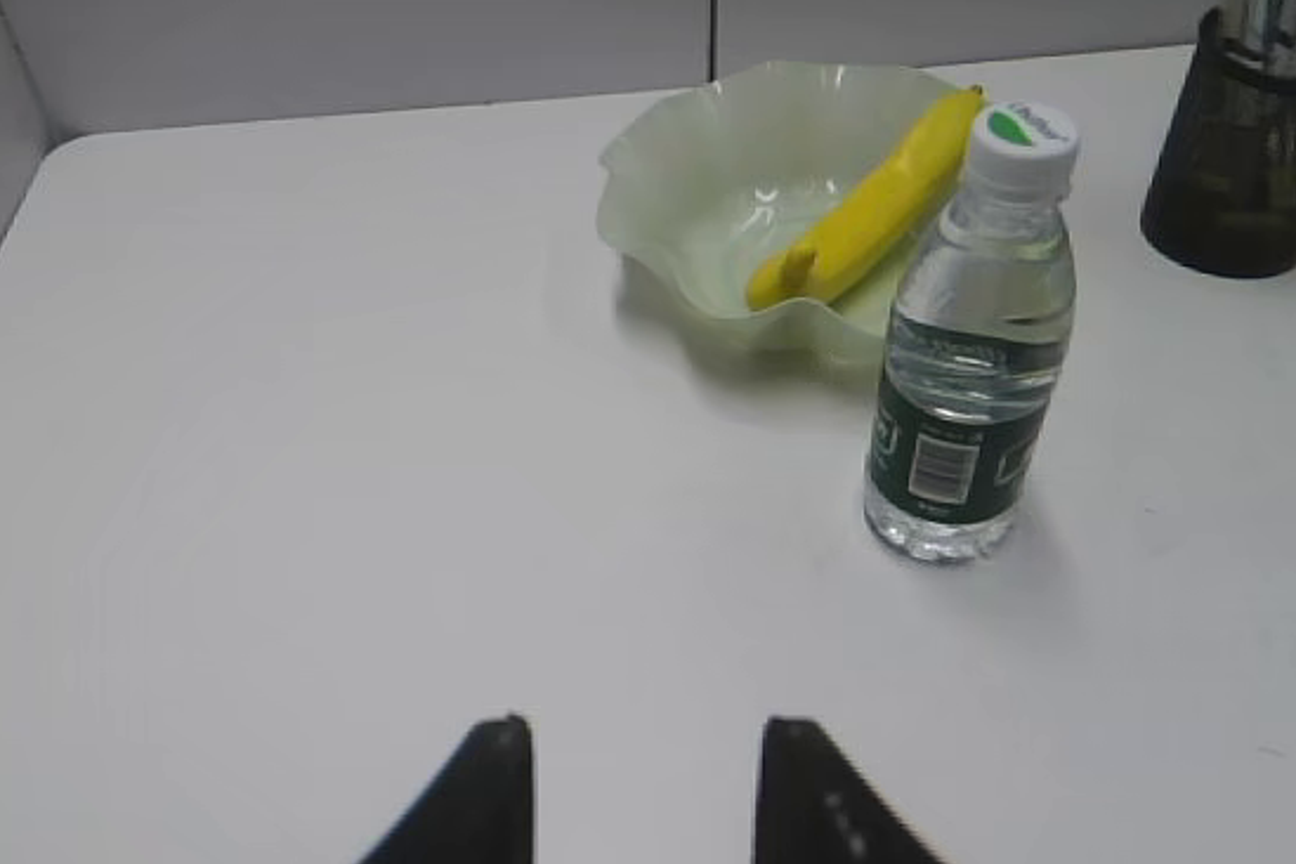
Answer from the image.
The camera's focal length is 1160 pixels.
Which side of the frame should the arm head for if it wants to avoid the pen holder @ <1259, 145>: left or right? left
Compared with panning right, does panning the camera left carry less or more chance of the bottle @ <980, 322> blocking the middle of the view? less
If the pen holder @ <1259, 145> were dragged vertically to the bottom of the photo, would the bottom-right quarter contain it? yes
